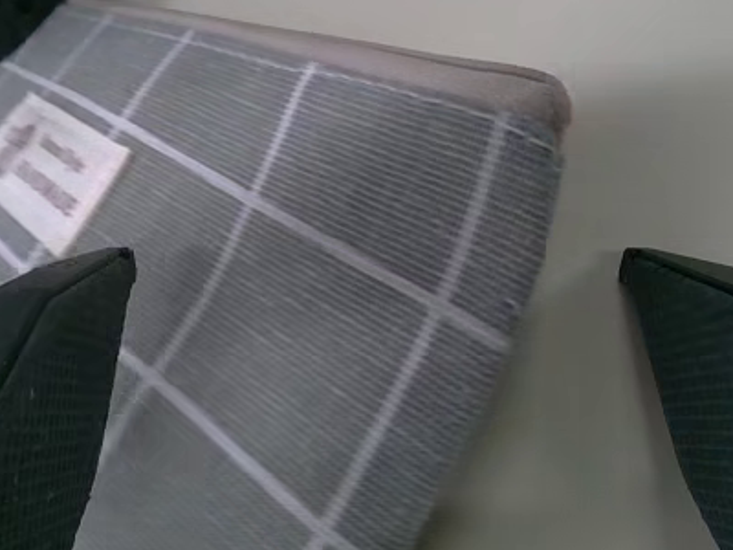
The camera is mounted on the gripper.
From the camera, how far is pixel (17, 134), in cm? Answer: 15.8 centimeters
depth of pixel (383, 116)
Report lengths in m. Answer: 0.112 meters
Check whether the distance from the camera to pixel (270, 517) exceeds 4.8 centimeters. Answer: yes
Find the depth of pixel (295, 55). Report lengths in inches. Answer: 5.0 inches
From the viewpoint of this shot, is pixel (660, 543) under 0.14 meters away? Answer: yes
